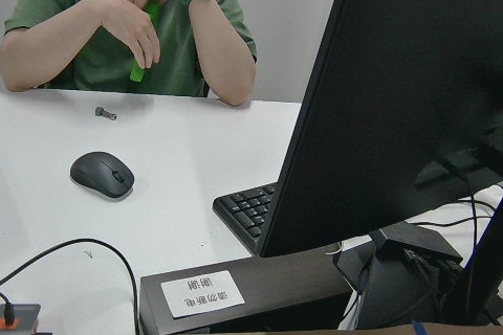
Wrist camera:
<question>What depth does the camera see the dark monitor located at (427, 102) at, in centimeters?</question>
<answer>43 centimeters</answer>
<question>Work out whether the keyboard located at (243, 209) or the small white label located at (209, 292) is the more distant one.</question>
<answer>The keyboard</answer>
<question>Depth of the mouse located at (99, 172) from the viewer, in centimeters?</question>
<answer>74 centimeters</answer>
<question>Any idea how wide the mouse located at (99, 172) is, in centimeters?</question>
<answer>6 centimeters</answer>
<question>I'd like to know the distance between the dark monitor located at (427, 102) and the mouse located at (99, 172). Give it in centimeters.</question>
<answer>48 centimeters</answer>
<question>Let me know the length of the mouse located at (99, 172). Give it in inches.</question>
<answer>4 inches</answer>
